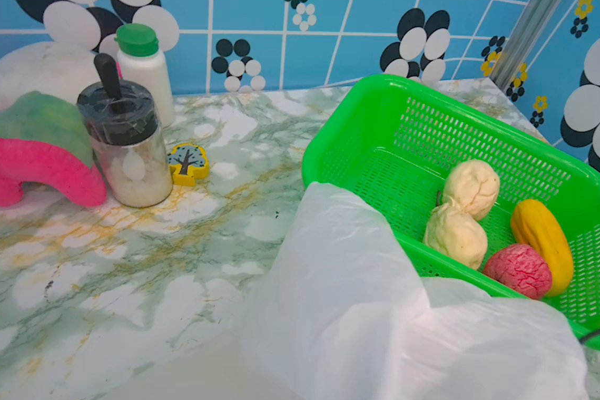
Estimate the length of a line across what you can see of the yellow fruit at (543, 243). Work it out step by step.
Physical span ~ 12.0 cm
Edges: (521, 201), (566, 287)
Span in the image = sqrt((566 - 521)**2 + (287 - 201)**2) = 97 px
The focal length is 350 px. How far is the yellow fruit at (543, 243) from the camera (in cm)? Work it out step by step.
Depth = focal length * physical span / span in the image = 350 * 12.0 / 97 = 43.3 cm
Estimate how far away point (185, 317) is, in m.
0.35
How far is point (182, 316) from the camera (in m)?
0.35
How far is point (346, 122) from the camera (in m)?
0.42
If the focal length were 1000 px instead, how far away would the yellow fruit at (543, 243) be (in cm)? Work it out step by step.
Depth = focal length * physical span / span in the image = 1000 * 12.0 / 97 = 123.7 cm
